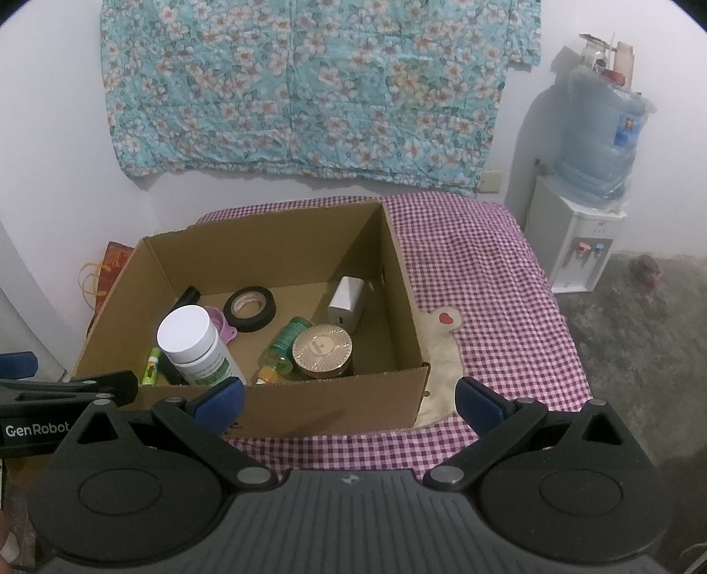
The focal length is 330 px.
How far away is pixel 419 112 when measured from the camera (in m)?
0.822

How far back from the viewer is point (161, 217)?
3.587 feet

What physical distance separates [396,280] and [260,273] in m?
0.188

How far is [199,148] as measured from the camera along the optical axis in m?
0.896

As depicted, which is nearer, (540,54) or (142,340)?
(142,340)

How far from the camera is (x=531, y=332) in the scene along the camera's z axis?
347mm

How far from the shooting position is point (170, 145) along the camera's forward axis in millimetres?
880

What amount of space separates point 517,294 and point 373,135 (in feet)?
2.293

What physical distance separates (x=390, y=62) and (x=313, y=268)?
2.293 feet

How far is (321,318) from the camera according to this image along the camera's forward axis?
0.385 metres

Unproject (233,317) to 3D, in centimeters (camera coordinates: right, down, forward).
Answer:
(-14.0, 1.9, 37.6)

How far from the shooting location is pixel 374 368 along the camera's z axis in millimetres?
332

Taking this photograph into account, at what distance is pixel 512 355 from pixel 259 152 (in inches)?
35.79

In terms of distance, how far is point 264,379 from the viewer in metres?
0.306

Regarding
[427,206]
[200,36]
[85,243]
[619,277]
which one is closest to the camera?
[427,206]

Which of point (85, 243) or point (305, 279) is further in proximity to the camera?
point (85, 243)

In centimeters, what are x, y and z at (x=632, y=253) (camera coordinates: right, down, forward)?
(130.5, -22.4, 110.1)

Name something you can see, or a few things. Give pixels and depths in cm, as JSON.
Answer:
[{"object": "counter cloth", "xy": [486, 282], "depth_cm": 40.8}, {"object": "tape roll", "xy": [249, 307], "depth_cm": 40.0}]
